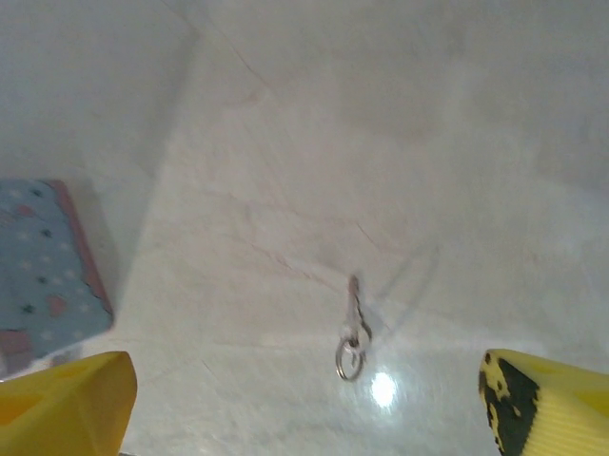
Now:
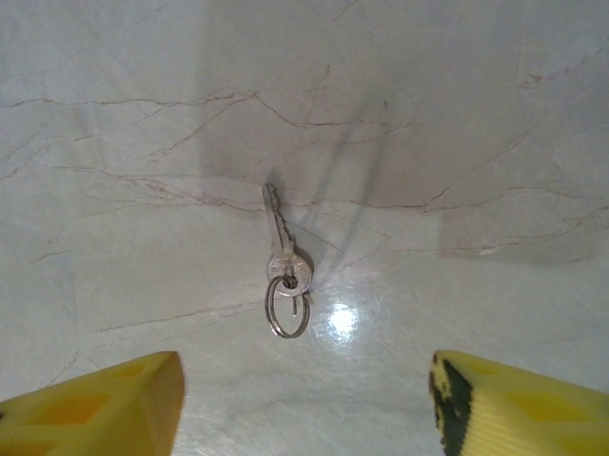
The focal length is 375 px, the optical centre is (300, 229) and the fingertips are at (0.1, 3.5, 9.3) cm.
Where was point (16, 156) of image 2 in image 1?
[199, 221]
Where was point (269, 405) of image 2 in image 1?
[319, 427]
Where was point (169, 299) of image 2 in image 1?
[269, 334]
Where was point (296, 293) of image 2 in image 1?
[356, 351]
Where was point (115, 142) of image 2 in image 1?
[264, 229]
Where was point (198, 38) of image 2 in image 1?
[330, 184]
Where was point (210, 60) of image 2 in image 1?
[334, 197]
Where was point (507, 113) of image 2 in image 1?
[513, 273]
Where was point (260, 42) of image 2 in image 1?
[366, 195]
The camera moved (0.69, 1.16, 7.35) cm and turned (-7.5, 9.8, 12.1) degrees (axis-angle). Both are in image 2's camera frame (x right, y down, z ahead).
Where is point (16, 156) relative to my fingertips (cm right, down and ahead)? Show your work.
In image 1: (199, 221)
Lens distortion: small
Without the rotation = (199, 221) rotated by (7.5, -9.8, -12.1) degrees = (121, 200)
Parallax in x = 121 − 16 = 105 px
Pixels from centre = 121 − 300 = -179 px
Depth = (focal length × move right − pixels from centre × move ahead) ÷ parallax = (375 × 0.69 − (-179) × 7.35) ÷ 105 = (258.75 − (-1315.65)) ÷ 105 = 1574.4 ÷ 105 = 15.0 cm
Right of the camera ≈ -11.5 cm
Down from the camera ≈ -3.0 cm
From the fingertips = (right, down, depth) − fingertips = (-11.5, -3.0, 15.0) − (0.1, 3.5, 9.3) = (-11.6, -6.5, 5.7) cm
Is that point where the fingertips would close? no
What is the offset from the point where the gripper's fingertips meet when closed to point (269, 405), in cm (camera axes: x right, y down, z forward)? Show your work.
In image 1: (319, 427)
Lens distortion: small
Without the rotation = (319, 427) rotated by (7.5, -9.8, -12.1) degrees = (290, 367)
Parallax in y = 367 − 405 = -38 px
Pixels from centre = 367 − 229 = 138 px
Depth = (focal length × move down − pixels from centre × move ahead) ÷ parallax = (375 × 1.16 − 138 × 7.35) ÷ (-38) = (435 − 1014.3) ÷ (-38) = -579.3 ÷ (-38) = 15.2 cm
Right of the camera = (x − centre x) × depth ÷ focal length = (269 − 300) × 15.2 ÷ 375 = -1.3 cm
Down from the camera = (y − centre y) × depth ÷ focal length = (405 − 229) × 15.2 ÷ 375 = 7.1 cm
From the fingertips = (right, down, depth) − fingertips = (-1.3, 7.1, 15.2) − (0.1, 3.5, 9.3) = (-1.4, 3.6, 5.9) cm
Is that point where the fingertips would close? no
